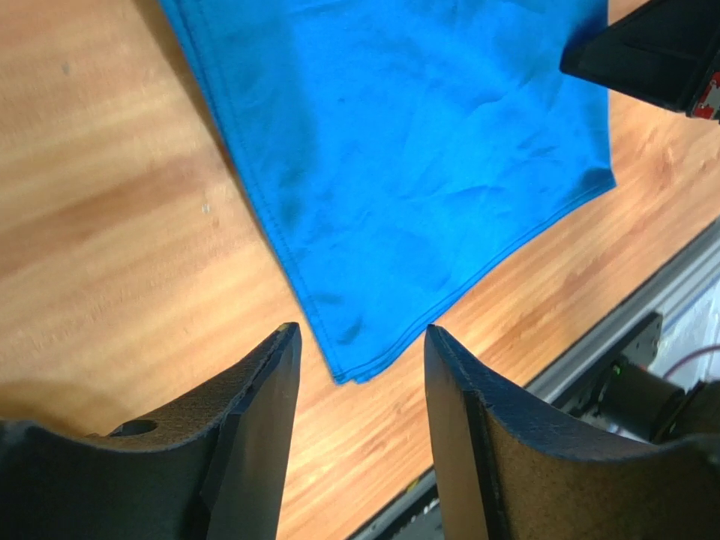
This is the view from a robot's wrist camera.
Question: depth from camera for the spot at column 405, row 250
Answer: 0.267 m

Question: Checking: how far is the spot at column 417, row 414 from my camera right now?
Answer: 0.329 m

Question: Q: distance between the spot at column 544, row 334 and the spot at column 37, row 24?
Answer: 0.376 m

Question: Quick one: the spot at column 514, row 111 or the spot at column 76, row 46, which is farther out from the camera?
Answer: the spot at column 514, row 111

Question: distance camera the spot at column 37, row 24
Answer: 0.146 m

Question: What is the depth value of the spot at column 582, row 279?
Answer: 0.403 m

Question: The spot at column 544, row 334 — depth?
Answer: 0.398 m

